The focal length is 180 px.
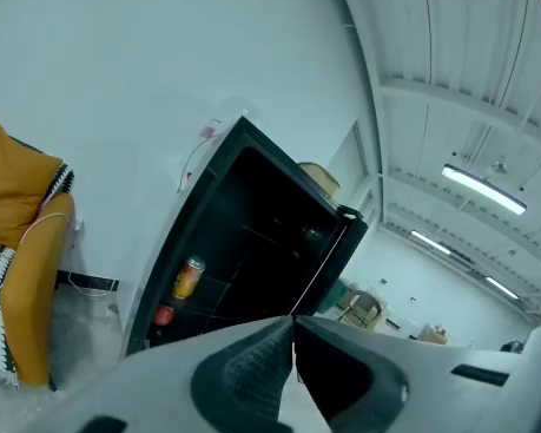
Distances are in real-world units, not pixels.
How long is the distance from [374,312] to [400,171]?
2.635 meters

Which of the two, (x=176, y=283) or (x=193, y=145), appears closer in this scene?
(x=176, y=283)

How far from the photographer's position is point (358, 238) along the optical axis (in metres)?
0.422

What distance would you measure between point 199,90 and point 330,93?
1168mm

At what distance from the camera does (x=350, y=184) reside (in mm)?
2891

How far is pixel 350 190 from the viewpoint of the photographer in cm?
298.2

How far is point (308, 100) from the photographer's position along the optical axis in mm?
1255

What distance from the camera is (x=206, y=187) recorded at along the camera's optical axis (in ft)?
0.959

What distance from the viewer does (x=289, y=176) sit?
355 millimetres

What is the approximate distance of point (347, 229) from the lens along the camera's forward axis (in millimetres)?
441

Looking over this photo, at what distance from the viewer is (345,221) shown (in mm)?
453

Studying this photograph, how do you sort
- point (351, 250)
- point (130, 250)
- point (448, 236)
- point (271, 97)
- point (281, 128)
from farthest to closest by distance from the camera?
point (448, 236)
point (281, 128)
point (271, 97)
point (130, 250)
point (351, 250)

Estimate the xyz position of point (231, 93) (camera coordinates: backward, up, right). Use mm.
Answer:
(-880, 672, -223)

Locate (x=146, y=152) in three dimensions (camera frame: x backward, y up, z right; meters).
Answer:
(-0.746, 0.305, -0.585)

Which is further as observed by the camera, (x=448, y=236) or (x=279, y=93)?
(x=448, y=236)

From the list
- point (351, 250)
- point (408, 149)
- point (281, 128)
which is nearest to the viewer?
point (351, 250)

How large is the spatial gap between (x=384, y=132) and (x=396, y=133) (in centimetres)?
27.0

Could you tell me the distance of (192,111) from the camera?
80.0 centimetres

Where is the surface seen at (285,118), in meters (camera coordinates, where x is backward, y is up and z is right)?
(-1.194, 0.704, 0.098)

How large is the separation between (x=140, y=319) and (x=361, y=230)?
546mm

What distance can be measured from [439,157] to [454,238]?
108.81 inches

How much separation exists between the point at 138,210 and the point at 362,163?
3.267 m

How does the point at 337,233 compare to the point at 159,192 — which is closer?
the point at 337,233
